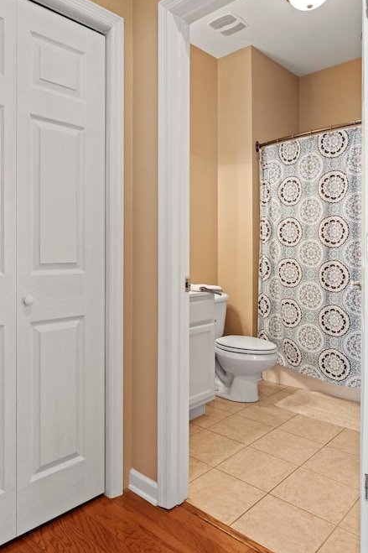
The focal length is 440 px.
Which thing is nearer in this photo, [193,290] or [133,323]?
[133,323]

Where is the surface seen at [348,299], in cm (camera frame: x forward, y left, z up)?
(319, -116, -15)

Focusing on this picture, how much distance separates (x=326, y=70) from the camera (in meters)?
3.81

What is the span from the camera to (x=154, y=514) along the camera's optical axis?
184cm

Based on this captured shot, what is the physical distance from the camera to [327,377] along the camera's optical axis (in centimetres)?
329

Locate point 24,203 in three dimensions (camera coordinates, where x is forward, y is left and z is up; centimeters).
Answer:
(160, 59, 27)

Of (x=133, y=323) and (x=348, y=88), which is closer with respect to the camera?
(x=133, y=323)

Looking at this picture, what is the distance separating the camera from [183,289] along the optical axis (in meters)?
1.87

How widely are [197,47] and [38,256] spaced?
2616mm

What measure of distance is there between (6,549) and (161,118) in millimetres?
1706

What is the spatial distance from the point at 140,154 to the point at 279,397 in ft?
7.23

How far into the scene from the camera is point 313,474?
2.23m

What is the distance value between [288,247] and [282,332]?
0.67m

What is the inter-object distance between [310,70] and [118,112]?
272 centimetres

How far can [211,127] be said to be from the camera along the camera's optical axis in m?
3.68

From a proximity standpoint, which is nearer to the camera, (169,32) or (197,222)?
(169,32)

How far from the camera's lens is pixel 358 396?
10.7 feet

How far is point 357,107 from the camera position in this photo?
360cm

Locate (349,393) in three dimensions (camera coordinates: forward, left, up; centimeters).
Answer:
(330, -120, -84)

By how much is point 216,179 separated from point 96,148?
2067mm

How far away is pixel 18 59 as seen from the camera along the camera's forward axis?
1539mm

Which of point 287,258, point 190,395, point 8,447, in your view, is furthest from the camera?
point 287,258

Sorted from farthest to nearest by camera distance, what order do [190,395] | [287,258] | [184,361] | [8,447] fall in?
[287,258] > [190,395] > [184,361] > [8,447]
